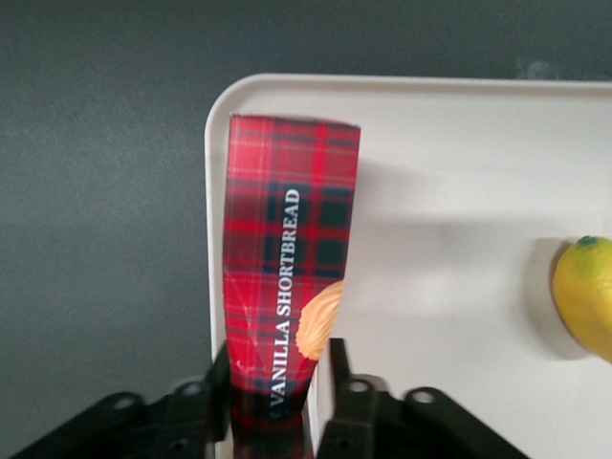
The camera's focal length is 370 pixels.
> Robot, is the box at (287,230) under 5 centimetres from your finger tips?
no
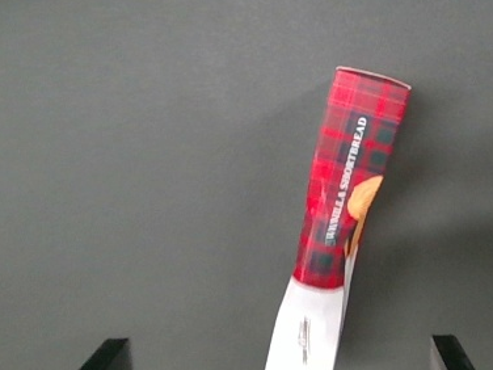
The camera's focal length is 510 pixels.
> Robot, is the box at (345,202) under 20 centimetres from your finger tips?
yes
